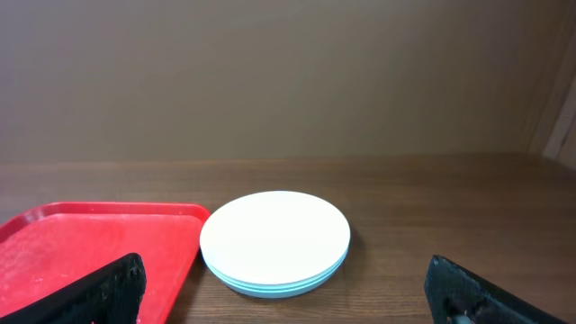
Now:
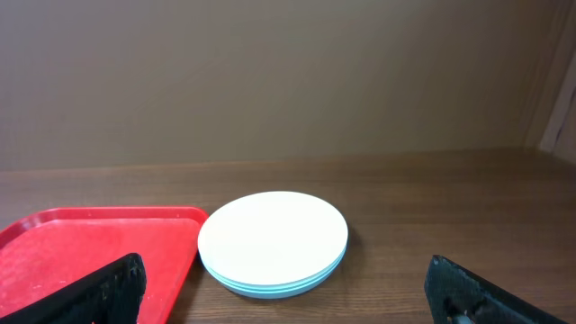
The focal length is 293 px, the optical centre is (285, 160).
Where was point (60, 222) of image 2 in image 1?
[63, 216]
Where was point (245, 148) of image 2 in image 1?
[248, 147]
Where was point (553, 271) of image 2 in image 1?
[555, 278]
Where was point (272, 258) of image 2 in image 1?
[273, 258]
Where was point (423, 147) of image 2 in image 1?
[426, 150]
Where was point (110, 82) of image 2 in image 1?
[115, 78]
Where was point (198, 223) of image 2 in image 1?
[200, 221]
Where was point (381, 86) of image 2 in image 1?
[385, 89]
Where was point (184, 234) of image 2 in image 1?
[185, 231]
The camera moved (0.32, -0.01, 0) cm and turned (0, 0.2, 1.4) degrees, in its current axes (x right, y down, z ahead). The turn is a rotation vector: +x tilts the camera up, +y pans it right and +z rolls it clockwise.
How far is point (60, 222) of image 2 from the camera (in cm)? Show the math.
Match in image 1: (63, 216)
Lens distortion: small
With the camera's turn undone = (63, 216) rotated by (0, -0.2, -1.4) degrees = (63, 222)
Shift in x = 63 - 60 = 3 px, too small to triangulate
Depth ~ 44.2 cm
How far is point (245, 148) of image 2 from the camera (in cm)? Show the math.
Match in image 1: (248, 147)
Lens distortion: small
With the camera's turn undone = (248, 147) rotated by (0, -0.2, -1.4) degrees = (247, 148)
Shift in x = 247 - 245 = 2 px, too small to triangulate
Depth ~ 62.2 cm
